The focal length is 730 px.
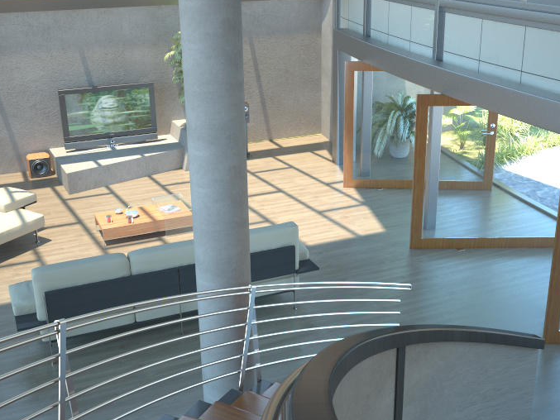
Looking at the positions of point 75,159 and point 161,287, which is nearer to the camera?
point 161,287

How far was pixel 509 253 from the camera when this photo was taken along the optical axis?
29.8ft

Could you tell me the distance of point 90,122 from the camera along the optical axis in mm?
12359

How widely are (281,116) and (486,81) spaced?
682cm

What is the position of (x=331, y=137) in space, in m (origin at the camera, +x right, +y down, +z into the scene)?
(0.98, -1.38, 13.98)

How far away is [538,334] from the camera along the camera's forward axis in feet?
23.8

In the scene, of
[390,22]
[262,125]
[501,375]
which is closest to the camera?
[501,375]

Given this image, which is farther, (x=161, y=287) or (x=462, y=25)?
(x=462, y=25)

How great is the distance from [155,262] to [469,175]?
407 centimetres

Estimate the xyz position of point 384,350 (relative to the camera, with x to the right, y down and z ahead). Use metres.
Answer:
(0.49, 0.66, 3.44)

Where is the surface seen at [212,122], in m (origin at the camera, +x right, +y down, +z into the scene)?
(-0.42, -0.54, 4.57)

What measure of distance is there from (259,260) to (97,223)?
3.39 meters

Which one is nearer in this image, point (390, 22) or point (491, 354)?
point (491, 354)

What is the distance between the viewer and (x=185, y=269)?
23.5ft

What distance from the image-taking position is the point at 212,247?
192 inches

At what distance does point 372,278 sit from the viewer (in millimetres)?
8498

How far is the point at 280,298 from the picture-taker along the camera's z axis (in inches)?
318

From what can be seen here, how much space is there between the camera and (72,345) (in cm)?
725

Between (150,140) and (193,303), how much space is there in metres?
6.20

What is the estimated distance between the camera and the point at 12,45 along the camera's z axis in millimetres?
11877

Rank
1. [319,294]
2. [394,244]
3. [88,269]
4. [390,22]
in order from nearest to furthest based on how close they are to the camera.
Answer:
1. [88,269]
2. [319,294]
3. [394,244]
4. [390,22]

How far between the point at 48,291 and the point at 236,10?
3.53 m

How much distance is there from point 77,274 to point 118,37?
674cm
